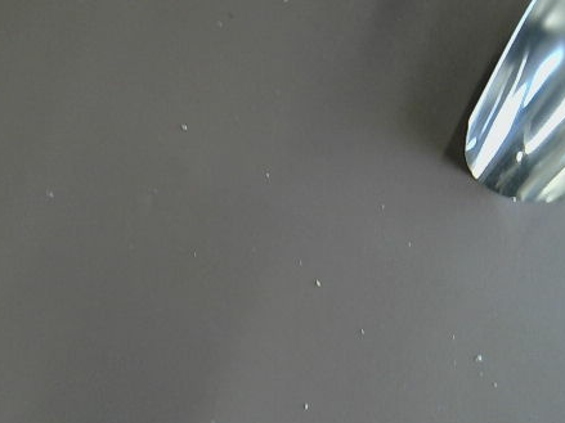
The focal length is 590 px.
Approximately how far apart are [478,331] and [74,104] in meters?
0.27

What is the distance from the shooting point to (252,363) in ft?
1.10

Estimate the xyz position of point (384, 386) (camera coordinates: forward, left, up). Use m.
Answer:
(0.338, -0.058, -0.100)

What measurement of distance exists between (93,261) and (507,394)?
0.25m

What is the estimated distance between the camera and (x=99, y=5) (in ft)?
1.14

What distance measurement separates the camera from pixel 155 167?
0.34 meters

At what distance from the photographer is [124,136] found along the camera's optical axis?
1.123 feet

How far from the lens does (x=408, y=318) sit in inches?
13.47

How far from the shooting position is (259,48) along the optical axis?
0.35 m

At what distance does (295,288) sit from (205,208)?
69mm

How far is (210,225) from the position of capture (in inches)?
13.42

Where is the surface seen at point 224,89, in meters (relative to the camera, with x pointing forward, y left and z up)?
(0.347, 0.034, 0.071)

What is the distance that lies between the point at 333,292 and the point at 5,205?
0.634 feet

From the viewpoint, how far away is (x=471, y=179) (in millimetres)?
351

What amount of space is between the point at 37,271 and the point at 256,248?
124 mm

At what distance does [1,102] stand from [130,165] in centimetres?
8.2

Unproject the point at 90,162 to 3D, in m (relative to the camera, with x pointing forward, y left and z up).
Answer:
(0.340, 0.110, 0.028)

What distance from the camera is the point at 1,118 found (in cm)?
33.9
